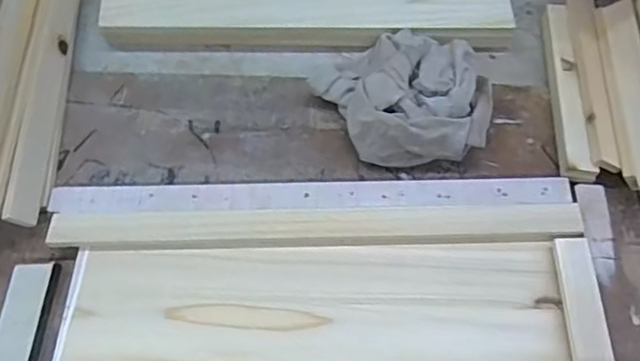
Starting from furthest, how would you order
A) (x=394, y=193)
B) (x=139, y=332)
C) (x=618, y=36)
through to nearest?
(x=618, y=36) → (x=394, y=193) → (x=139, y=332)

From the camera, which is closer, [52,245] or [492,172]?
[52,245]

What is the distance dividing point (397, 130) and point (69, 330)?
1.045 ft

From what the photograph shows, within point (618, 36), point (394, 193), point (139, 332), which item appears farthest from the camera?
point (618, 36)

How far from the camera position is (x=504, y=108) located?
538 millimetres

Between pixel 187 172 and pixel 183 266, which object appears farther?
pixel 187 172

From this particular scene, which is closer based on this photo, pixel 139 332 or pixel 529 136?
pixel 139 332

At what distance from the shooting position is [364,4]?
1.954 feet

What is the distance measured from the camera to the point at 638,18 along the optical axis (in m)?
0.529

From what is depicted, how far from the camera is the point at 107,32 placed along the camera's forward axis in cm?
57.3

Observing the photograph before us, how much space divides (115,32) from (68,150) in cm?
14.1

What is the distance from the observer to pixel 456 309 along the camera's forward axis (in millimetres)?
436

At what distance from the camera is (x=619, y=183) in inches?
19.32

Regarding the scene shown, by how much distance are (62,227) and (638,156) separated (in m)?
0.505

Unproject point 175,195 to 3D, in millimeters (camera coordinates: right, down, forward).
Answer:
(-128, 13, 482)

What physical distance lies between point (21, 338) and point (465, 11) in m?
0.516

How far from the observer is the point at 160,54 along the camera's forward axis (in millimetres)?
584

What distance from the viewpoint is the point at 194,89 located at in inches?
21.66

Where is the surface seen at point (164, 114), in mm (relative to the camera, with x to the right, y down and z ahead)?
(-154, -65, 540)

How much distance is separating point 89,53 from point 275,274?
1.068ft

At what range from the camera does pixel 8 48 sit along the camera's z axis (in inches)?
19.76

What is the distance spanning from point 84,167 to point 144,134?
0.207 ft

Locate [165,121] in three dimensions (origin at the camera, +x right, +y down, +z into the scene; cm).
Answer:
(-15.2, -5.8, 53.6)
